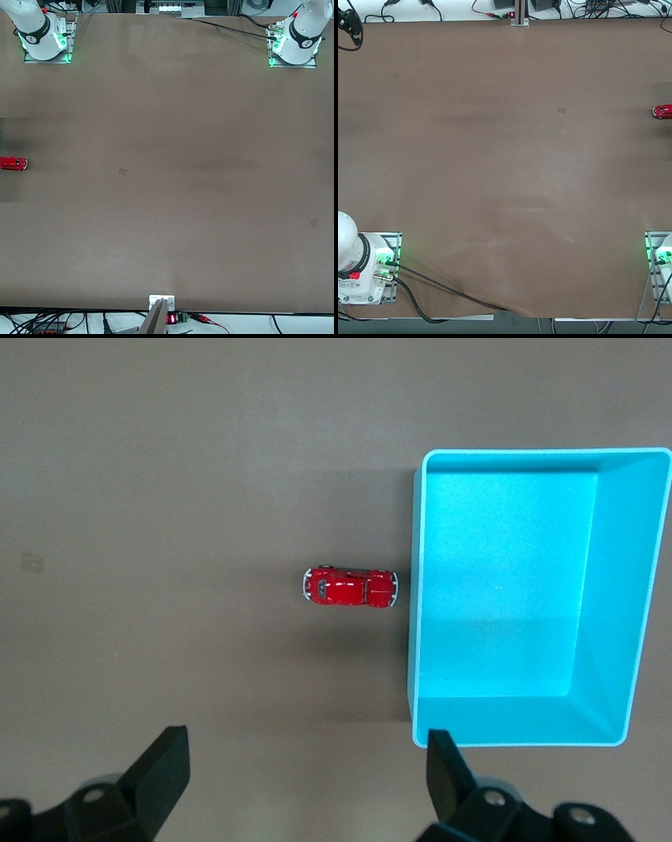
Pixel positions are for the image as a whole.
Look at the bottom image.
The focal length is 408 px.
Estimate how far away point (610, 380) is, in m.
0.457
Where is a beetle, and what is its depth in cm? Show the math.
Position in the image: (351, 586)
Opposite edges: (302, 584), (397, 589)
Size in pixels = sqrt((397 - 302)^2 + (589 - 584)^2) = 95 px
Physical size ≈ 11.4 cm
Distance from the camera = focal length * physical size / size in pixels = 408 * 11.4 / 95 = 49.0 cm
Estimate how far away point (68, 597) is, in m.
0.521
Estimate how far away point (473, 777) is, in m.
0.114
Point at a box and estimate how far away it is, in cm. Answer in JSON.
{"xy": [414, 601], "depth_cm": 47.1}
